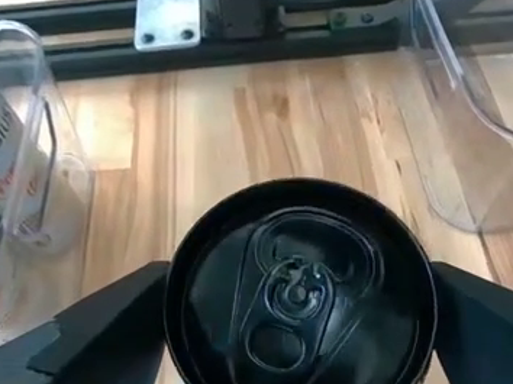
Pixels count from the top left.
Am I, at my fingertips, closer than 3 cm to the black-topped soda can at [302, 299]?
Yep.
